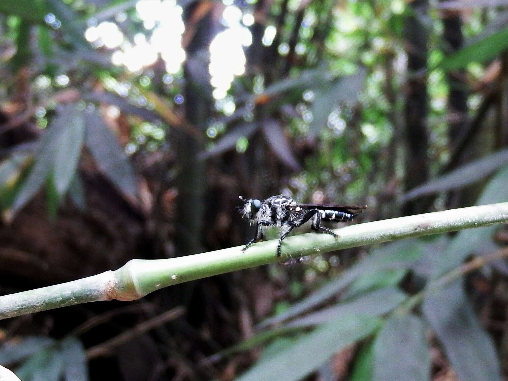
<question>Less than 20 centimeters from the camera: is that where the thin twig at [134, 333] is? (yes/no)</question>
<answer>No</answer>
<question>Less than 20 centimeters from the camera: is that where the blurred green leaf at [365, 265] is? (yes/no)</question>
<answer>No</answer>
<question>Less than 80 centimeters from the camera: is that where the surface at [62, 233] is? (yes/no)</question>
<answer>Yes</answer>
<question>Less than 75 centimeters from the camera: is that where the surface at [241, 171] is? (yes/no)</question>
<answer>Yes</answer>
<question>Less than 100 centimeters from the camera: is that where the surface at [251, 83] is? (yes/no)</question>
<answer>Yes</answer>
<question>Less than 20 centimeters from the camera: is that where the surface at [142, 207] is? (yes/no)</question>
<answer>No</answer>
